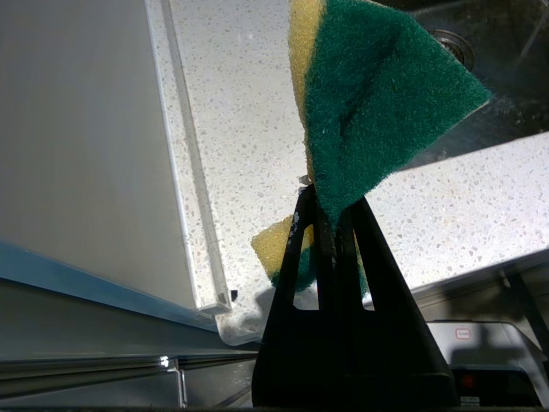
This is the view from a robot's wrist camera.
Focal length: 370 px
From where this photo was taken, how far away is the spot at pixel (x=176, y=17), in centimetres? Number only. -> 42.3
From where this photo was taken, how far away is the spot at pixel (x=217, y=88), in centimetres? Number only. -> 38.3
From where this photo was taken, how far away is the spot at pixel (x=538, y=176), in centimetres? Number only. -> 32.4
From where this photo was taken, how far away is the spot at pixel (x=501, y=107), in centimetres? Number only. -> 59.2
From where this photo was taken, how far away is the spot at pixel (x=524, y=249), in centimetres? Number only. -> 28.6
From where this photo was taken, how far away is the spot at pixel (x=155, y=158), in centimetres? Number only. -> 26.3
